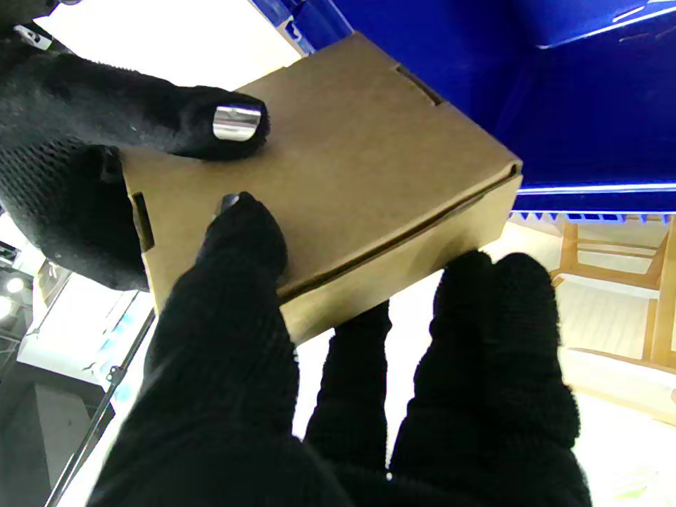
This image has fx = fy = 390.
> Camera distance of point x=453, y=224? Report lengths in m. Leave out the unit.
0.114
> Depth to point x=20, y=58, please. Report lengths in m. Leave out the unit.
0.131
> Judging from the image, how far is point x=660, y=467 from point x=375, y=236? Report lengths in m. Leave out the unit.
0.481
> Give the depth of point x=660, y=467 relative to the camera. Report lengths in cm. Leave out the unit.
38.5
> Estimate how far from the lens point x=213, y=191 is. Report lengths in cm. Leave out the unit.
12.9
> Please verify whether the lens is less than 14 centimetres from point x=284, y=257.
yep
